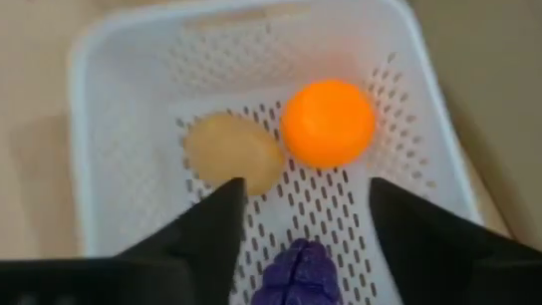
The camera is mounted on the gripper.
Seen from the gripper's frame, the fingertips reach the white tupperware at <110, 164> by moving 3.2 inches left, 0.0 inches up and 0.9 inches forward.
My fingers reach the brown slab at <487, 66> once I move 5.2 inches right, 1.1 inches up and 5.0 inches forward.
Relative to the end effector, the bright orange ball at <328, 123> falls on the right.
